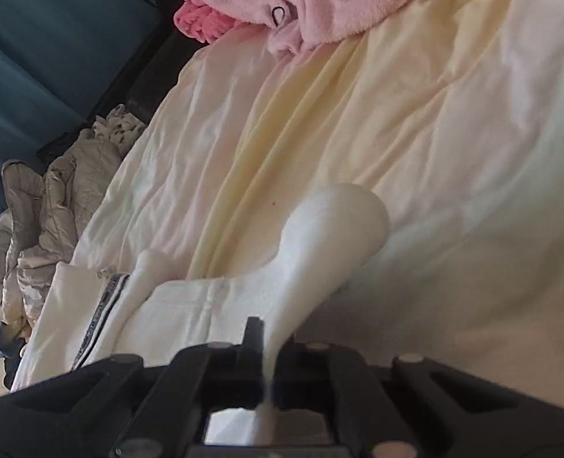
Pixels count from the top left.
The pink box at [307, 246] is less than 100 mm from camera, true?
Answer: No pink box in view.
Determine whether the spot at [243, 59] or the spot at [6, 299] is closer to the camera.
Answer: spot at [243, 59]
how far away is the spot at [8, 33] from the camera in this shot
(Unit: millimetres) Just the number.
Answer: 1268
